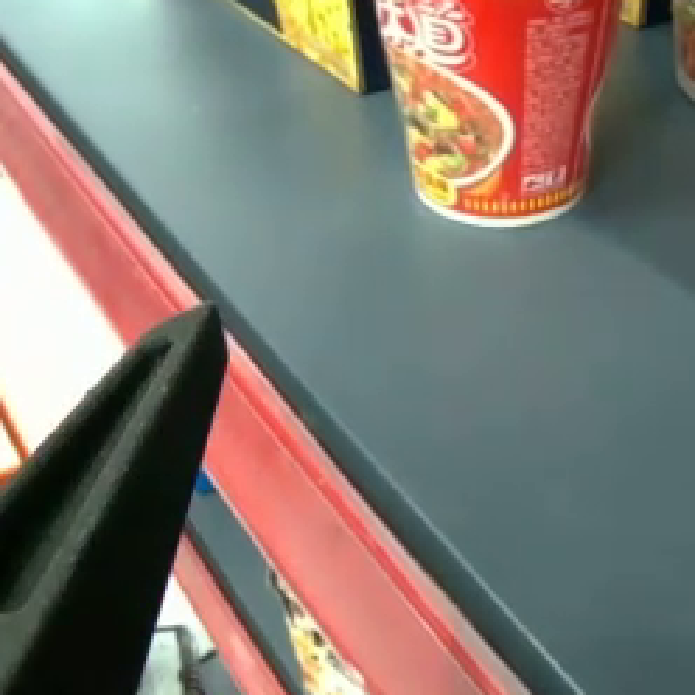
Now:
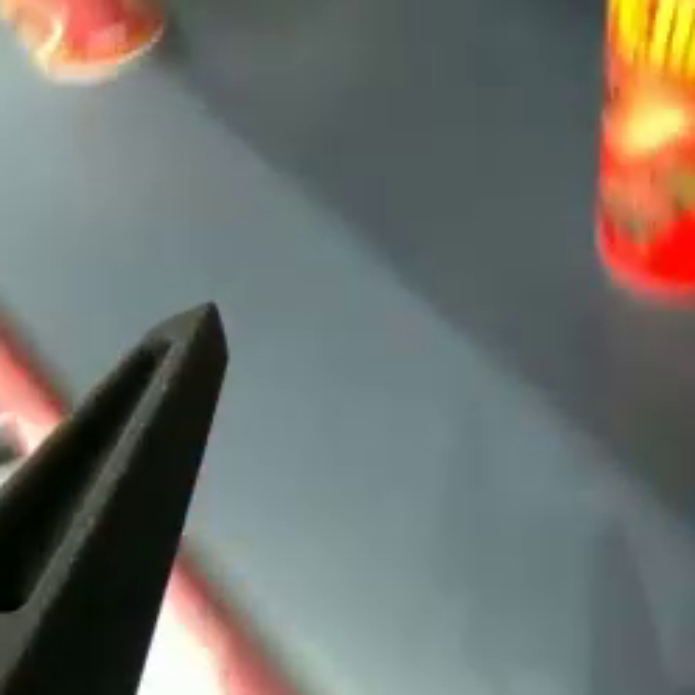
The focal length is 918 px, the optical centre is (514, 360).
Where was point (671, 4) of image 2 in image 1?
out of view
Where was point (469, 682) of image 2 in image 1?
out of view
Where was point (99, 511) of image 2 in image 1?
on the gripper
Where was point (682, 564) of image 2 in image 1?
out of view
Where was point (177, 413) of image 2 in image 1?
on the gripper
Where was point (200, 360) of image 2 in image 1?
on the gripper
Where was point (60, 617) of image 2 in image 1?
on the gripper
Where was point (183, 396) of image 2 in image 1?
on the gripper
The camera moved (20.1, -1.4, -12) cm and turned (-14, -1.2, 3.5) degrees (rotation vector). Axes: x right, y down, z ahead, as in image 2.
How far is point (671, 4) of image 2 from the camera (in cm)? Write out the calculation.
Match in image 1: out of view, so can't triangulate
Depth ≈ 24.3 cm
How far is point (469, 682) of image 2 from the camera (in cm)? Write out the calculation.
Match in image 1: out of view, so can't triangulate
Depth ≈ 29.4 cm
